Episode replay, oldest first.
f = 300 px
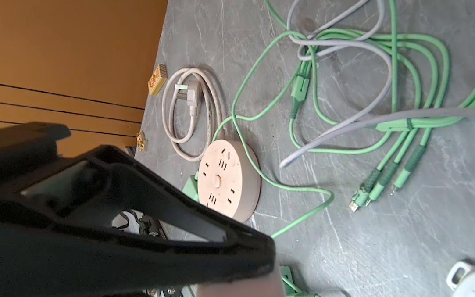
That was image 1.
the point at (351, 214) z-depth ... 252mm
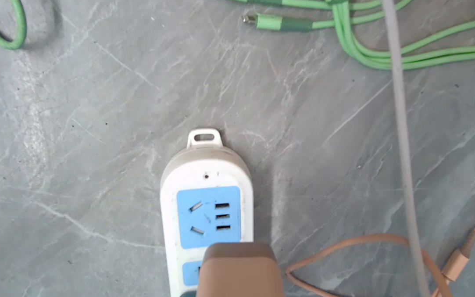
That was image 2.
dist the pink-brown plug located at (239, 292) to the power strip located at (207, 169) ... 81mm
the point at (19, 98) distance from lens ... 162mm
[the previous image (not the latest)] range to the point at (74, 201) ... 101mm
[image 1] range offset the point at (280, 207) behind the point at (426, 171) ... 111mm
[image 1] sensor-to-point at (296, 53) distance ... 322mm
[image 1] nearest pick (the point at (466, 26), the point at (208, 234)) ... The point at (208, 234)
